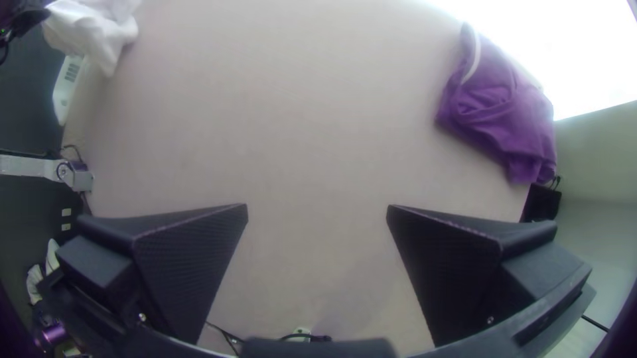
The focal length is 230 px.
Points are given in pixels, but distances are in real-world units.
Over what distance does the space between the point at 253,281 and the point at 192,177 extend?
0.660ft

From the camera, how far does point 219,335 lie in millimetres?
318

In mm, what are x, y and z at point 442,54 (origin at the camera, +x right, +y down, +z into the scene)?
(211, -168, 324)

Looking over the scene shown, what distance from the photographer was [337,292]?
1.029ft

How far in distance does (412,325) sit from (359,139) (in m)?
0.35

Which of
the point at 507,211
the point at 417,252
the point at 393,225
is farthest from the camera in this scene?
the point at 507,211

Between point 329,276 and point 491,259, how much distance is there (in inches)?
12.71

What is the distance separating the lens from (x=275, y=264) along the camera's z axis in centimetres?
32.2

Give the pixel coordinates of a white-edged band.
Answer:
(476, 58)

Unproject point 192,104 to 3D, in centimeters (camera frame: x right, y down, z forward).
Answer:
(-21.9, -8.2, 34.5)

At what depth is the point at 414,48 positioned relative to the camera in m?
0.33

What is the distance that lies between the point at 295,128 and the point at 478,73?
300mm

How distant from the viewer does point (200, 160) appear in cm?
33.9

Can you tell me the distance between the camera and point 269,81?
0.34 metres

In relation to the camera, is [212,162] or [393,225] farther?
[212,162]

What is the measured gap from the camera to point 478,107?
27.8cm

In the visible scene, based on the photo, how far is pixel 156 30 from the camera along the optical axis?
0.36 meters
